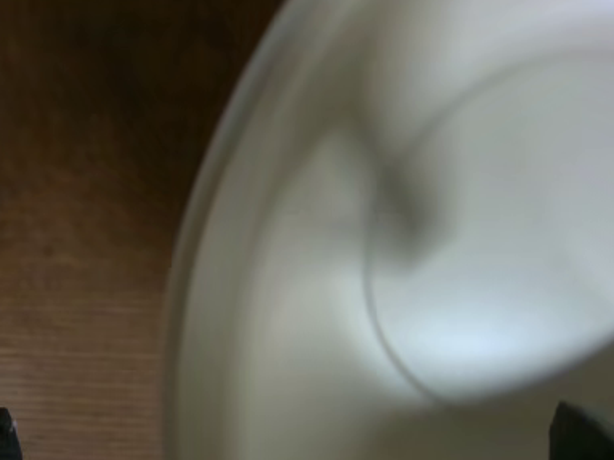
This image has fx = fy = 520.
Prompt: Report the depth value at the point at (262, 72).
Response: That's 11.4 cm.

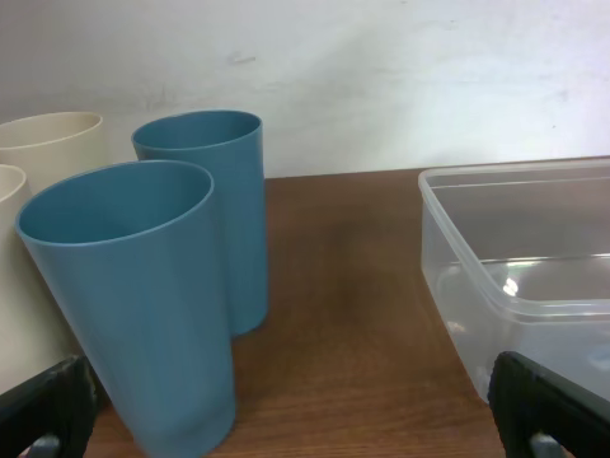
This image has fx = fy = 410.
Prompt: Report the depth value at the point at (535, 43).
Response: That's 56.6 cm.

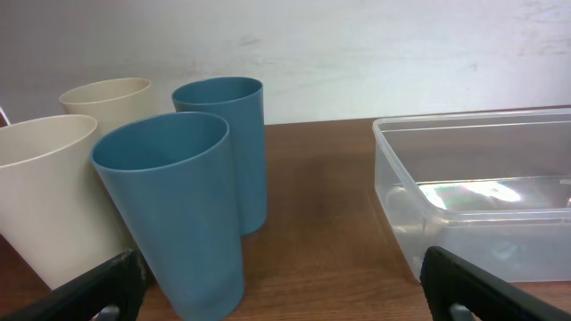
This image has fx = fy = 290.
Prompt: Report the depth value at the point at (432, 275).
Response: That's 9.0 cm.

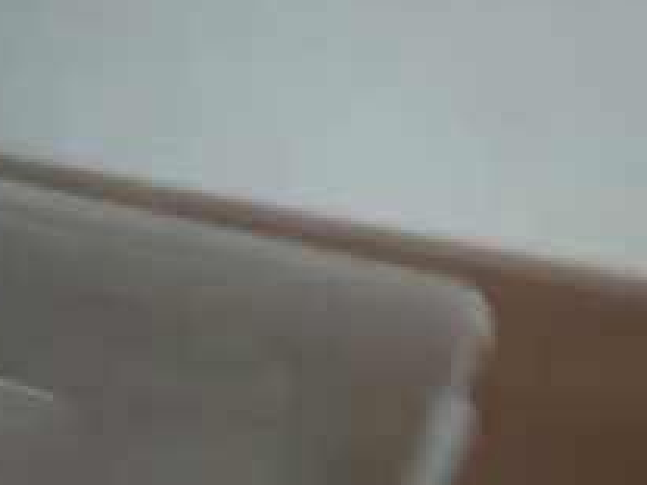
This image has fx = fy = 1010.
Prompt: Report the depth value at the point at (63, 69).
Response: That's 71.7 cm.

